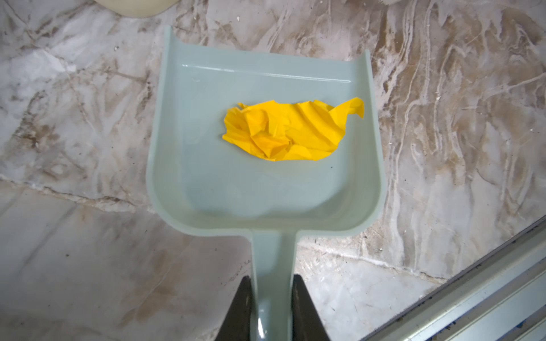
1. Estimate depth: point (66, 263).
~141 millimetres
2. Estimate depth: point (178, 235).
~147 millimetres
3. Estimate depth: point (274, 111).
~121 millimetres
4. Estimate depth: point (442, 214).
~162 millimetres
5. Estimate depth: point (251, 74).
~128 millimetres
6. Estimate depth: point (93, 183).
~147 millimetres
